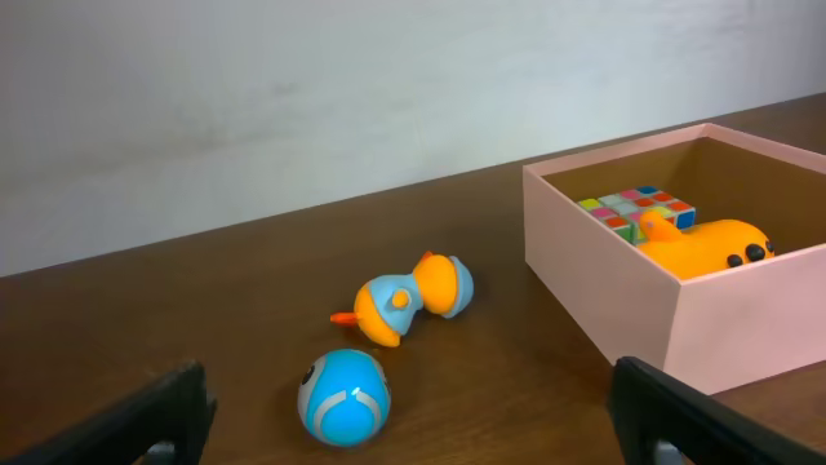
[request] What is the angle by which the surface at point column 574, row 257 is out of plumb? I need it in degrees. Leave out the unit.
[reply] 0
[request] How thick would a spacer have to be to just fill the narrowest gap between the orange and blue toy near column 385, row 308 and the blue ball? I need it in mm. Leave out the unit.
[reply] 53
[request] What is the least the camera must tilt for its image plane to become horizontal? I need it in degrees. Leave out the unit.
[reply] 60
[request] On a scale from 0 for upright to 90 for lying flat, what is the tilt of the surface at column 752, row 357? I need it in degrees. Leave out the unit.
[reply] 1
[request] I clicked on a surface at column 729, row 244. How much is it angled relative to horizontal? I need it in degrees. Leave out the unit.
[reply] 20
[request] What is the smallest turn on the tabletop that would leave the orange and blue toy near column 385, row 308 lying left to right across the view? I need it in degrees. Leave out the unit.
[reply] 18
